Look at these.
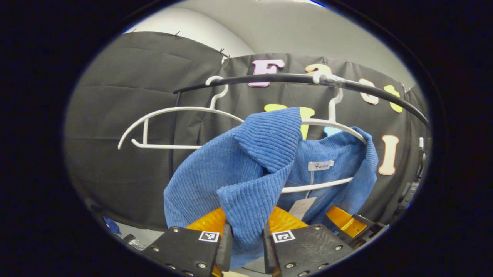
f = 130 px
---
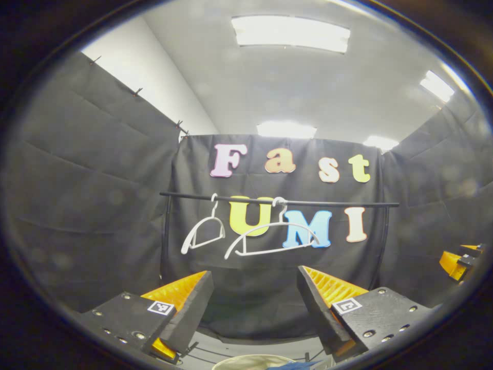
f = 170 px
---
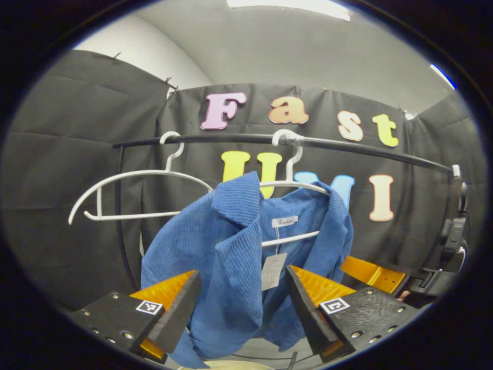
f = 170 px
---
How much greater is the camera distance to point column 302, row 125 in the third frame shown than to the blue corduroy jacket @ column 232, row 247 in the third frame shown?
76.7 centimeters

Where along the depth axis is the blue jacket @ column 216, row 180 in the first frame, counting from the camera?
12.3 centimeters

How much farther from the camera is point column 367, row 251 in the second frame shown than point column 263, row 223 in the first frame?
87.7 centimeters

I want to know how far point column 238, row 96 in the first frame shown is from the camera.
98.3 centimeters

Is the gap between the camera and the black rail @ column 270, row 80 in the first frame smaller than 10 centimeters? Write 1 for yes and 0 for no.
0

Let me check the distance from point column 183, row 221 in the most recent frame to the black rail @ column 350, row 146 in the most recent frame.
29.8 centimeters

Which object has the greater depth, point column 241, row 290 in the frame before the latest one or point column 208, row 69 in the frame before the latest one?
point column 208, row 69 in the frame before the latest one

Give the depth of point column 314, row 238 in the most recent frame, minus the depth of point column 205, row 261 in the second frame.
-78.9 centimeters

